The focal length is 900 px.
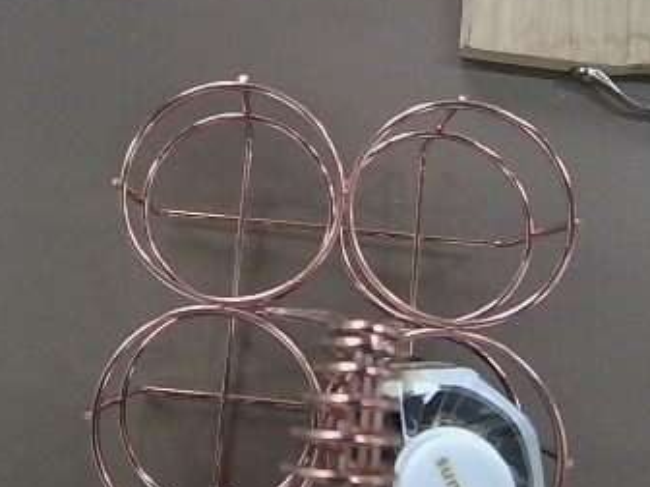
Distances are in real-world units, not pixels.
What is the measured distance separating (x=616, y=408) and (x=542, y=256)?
0.083 metres

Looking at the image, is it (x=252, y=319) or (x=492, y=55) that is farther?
(x=492, y=55)

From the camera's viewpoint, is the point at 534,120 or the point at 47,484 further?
the point at 534,120

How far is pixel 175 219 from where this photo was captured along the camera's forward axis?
46.1cm

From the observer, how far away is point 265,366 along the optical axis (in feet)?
1.497

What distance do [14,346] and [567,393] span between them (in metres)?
0.278

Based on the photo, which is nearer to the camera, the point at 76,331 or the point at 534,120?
the point at 76,331

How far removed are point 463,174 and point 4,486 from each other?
27.8cm

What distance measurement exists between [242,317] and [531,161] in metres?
0.174

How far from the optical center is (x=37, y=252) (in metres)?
0.451

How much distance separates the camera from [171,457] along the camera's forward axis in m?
0.445

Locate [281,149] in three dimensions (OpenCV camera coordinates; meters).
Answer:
(-0.023, -0.049, 0.473)

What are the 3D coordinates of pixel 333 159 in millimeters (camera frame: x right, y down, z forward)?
(5, -44, 473)

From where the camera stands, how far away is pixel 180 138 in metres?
0.467

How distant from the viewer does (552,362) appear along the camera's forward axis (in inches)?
18.66

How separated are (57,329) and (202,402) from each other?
8.1 centimetres

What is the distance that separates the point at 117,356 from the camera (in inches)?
17.55

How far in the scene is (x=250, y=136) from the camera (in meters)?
0.471

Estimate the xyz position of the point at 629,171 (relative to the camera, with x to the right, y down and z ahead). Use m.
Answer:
(0.161, -0.039, 0.492)

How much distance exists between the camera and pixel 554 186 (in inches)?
19.16

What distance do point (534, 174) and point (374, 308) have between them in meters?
0.112
